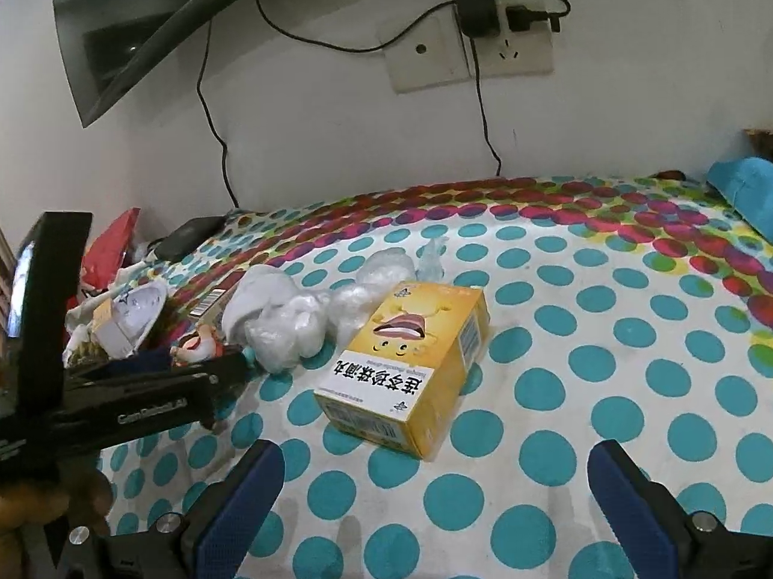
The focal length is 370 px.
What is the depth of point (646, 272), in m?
0.213
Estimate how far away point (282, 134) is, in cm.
40.2
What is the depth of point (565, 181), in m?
0.342
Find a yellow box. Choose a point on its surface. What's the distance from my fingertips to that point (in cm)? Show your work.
Where the fingertips would meet: at (439, 439), depth ~ 12.9 cm
Yellow box: at (392, 389), depth ~ 15.0 cm
Forward = object depth - fingertip depth = 15.0 - 12.9 = 2.1 cm
Right of the fingertips ~ -1.9 cm
Down from the fingertips ~ -1.5 cm
Distance = sqrt(forward**2 + right**2 + down**2) = sqrt(2.1**2 + (-1.9)**2 + (-1.5)**2) = 3.2 cm
